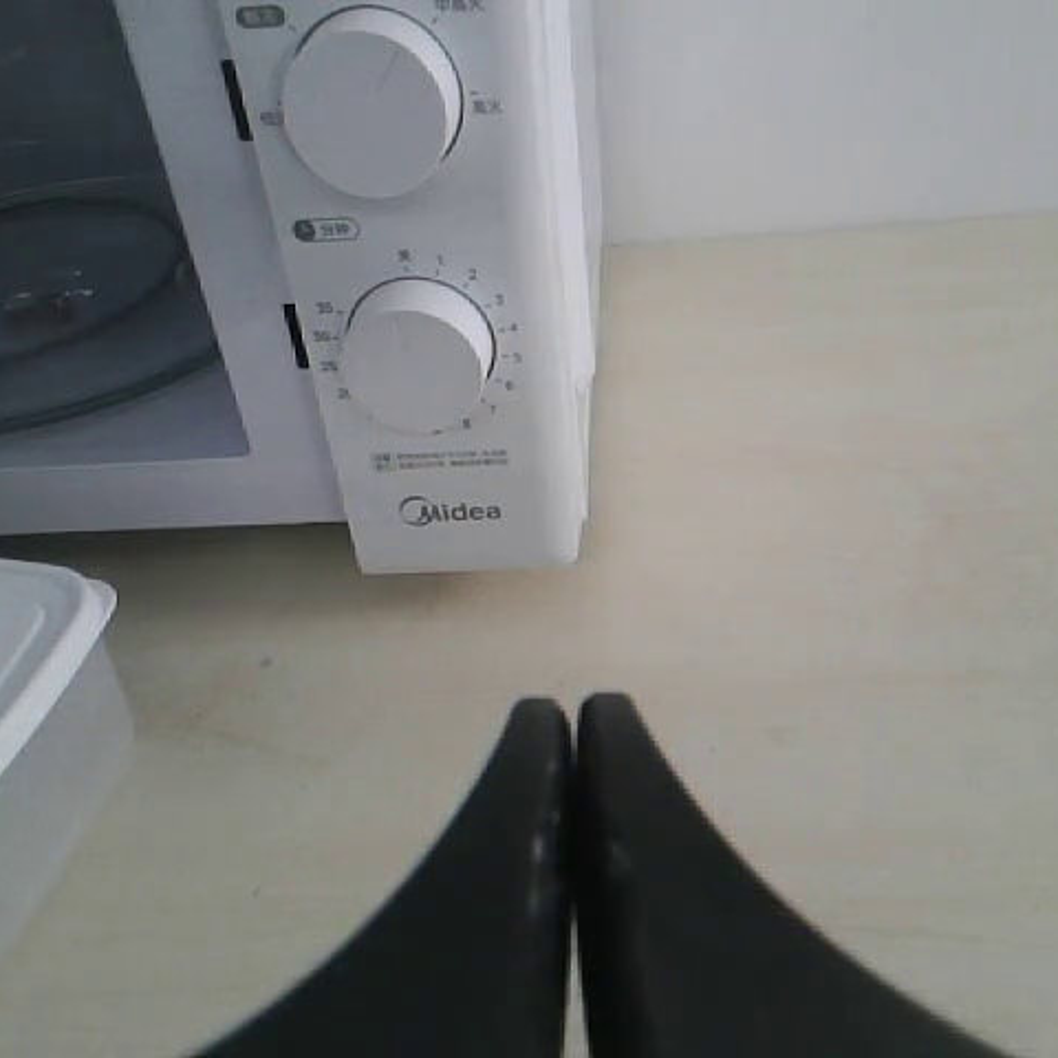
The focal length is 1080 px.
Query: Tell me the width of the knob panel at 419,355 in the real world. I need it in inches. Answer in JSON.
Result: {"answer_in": 1.7}
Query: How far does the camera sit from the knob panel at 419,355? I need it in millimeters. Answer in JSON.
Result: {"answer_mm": 320}
